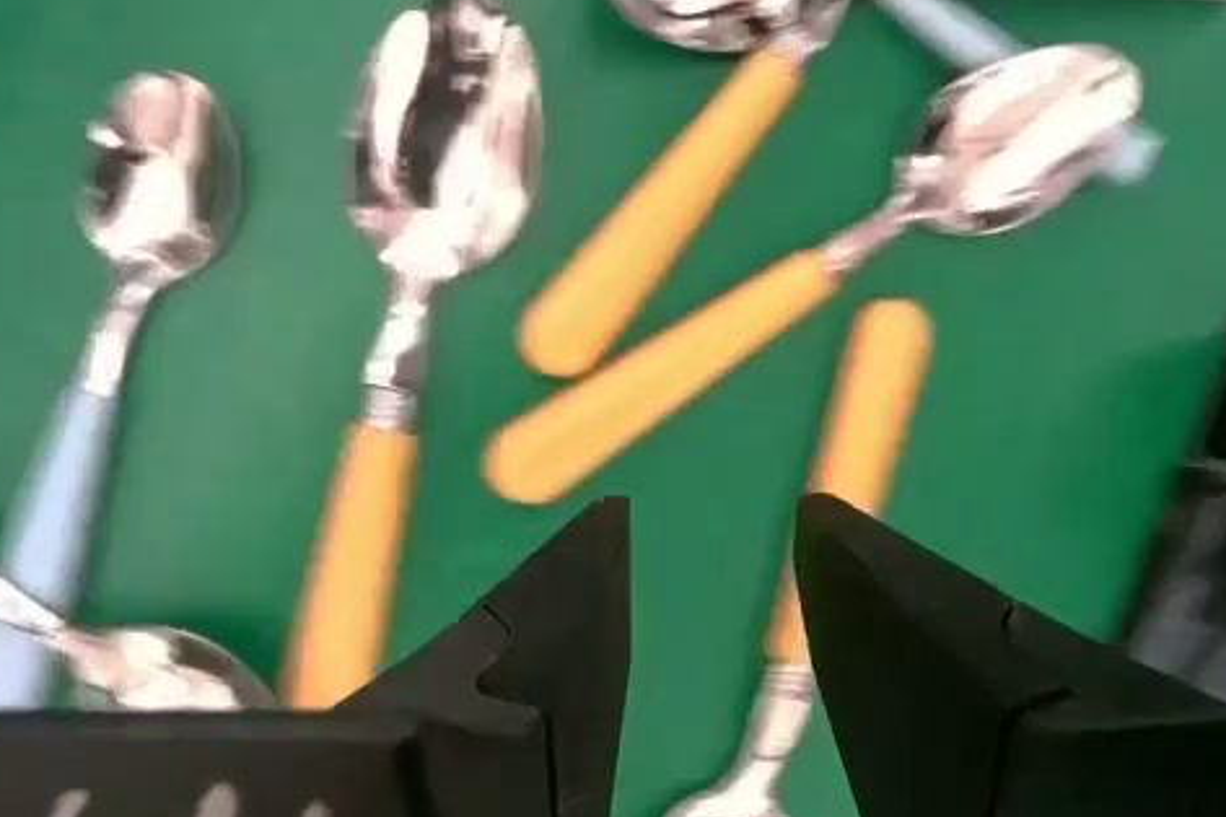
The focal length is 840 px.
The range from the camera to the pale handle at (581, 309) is 199 mm.
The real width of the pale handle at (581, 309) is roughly 18 mm.
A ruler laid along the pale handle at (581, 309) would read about 100 mm.
